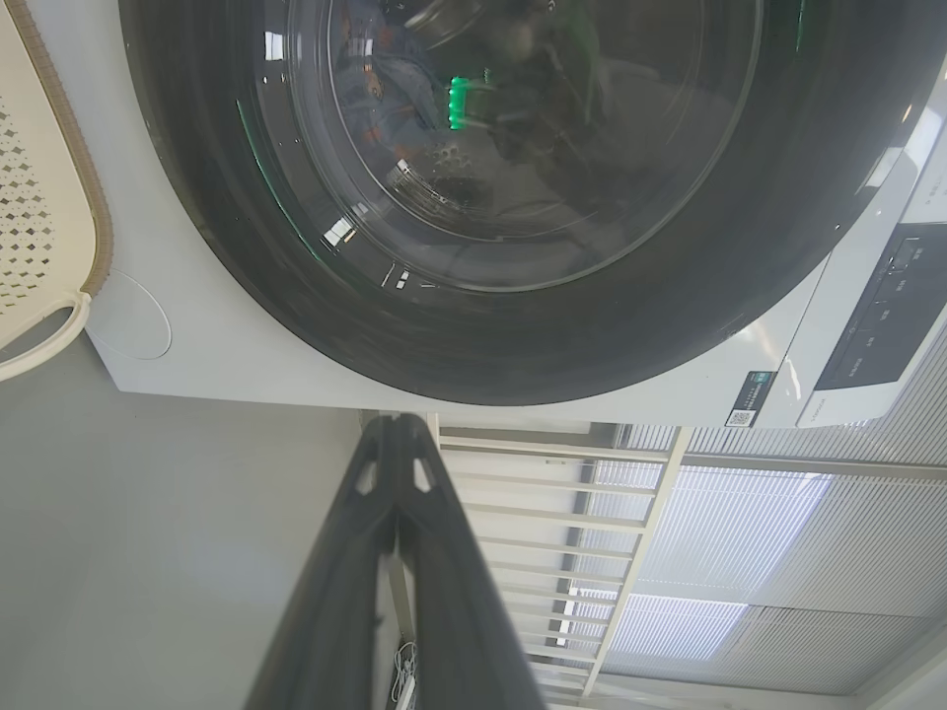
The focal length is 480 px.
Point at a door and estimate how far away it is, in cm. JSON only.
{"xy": [565, 334], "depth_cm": 36.6}
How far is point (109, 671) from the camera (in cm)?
56.2
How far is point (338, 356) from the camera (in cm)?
39.9
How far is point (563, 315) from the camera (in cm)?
36.4
